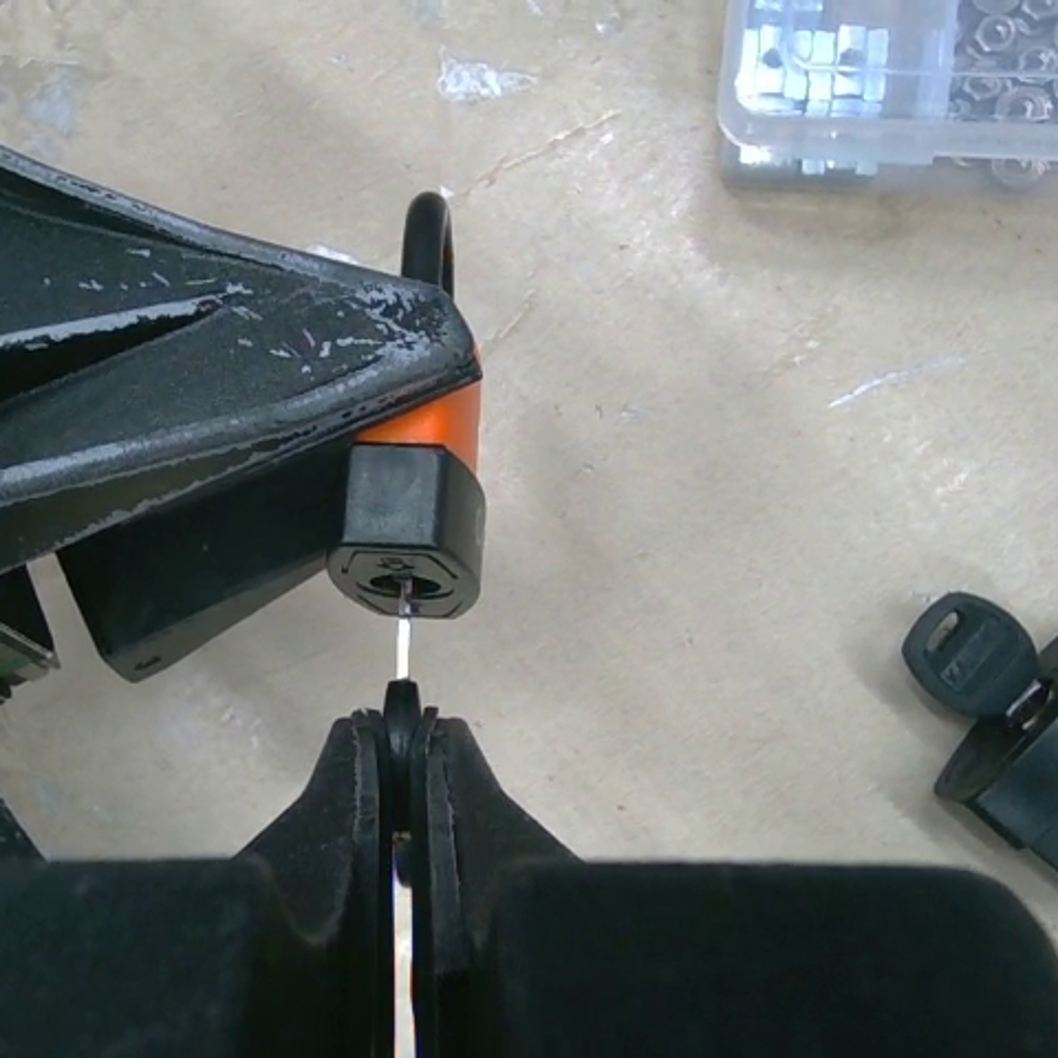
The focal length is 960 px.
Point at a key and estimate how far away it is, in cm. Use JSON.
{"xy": [970, 655], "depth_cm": 22.5}
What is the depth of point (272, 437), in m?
0.13
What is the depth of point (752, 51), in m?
0.22
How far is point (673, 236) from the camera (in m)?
0.27
